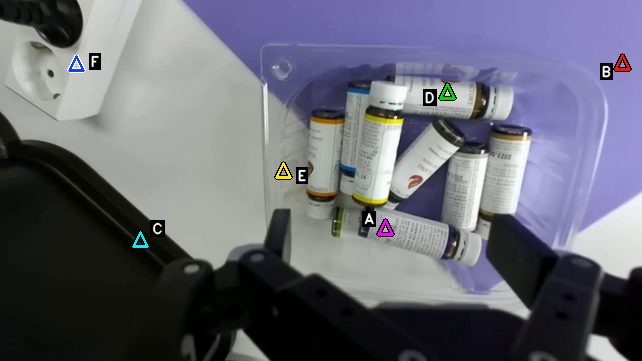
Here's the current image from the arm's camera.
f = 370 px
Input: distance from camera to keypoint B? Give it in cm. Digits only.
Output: 22.8
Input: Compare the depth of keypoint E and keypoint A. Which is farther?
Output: keypoint E
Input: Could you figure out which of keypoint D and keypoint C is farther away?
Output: keypoint C
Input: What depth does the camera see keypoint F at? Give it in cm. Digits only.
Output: 25.0
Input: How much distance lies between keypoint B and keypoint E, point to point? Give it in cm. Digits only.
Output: 23.3
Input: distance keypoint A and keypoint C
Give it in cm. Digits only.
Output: 22.1
